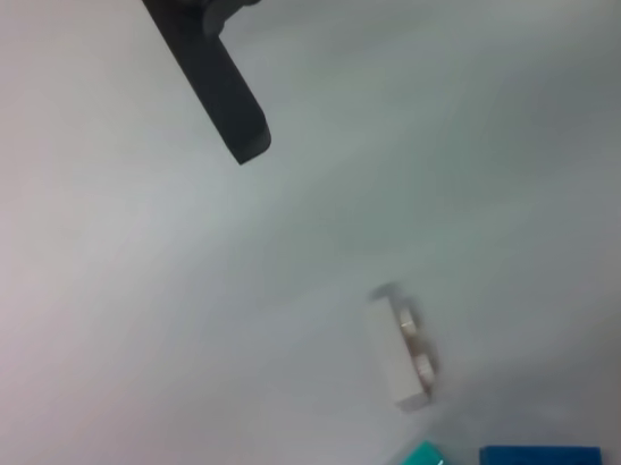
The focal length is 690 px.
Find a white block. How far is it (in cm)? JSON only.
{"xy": [406, 390], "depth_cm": 20.3}
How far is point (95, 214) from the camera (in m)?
0.273
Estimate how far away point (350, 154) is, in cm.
25.7
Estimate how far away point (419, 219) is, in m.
0.240
